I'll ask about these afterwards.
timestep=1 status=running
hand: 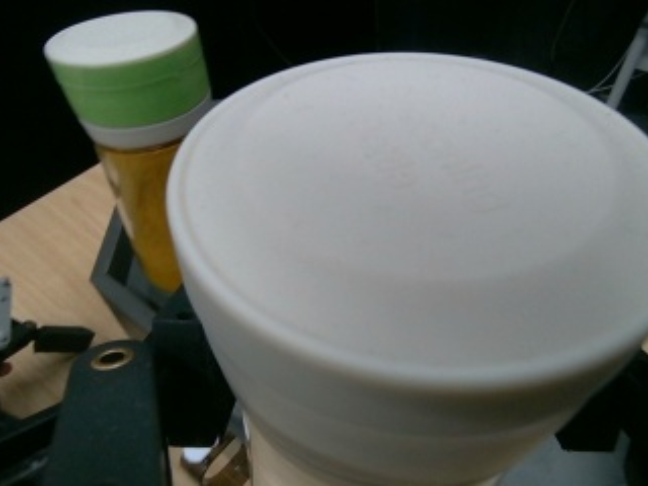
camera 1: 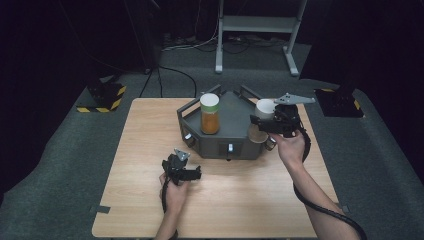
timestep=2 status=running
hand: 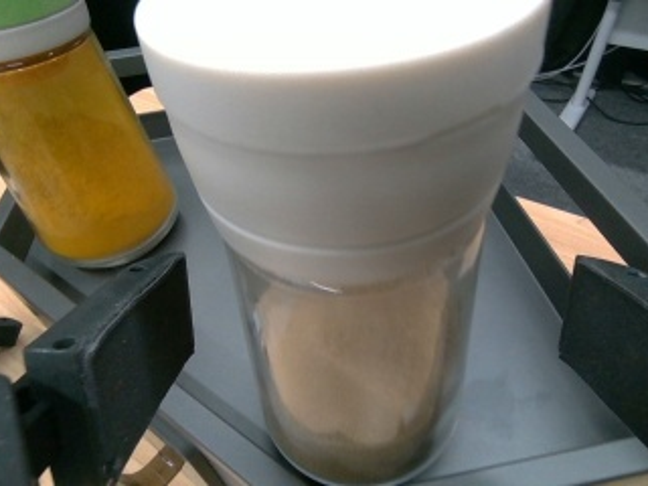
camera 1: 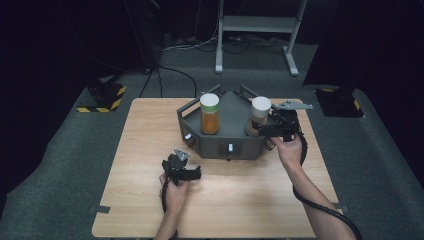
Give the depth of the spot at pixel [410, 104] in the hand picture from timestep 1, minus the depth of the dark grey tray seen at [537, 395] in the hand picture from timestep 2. -71 millimeters
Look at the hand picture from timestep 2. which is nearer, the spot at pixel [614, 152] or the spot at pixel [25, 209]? The spot at pixel [25, 209]
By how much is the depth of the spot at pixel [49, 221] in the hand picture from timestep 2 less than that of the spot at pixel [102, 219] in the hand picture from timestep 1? 280 millimeters
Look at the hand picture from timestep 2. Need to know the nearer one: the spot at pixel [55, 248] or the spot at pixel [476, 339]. The spot at pixel [476, 339]
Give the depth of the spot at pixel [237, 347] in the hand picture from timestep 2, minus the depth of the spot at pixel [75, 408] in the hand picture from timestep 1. 109 millimeters
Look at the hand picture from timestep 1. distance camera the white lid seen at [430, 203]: 59 millimeters
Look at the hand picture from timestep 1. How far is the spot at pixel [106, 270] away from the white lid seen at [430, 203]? 217 millimeters
